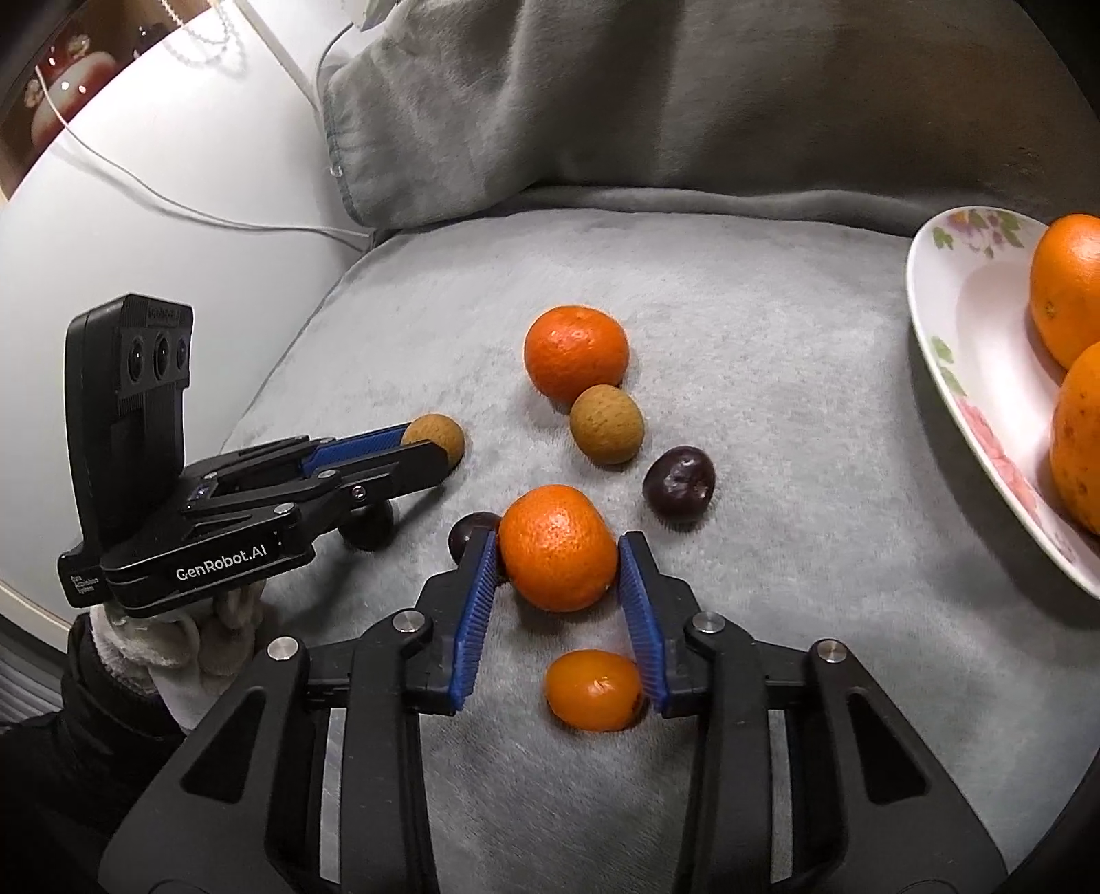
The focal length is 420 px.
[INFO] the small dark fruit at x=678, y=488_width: 2.1 cm
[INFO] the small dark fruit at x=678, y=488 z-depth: 11.8 cm
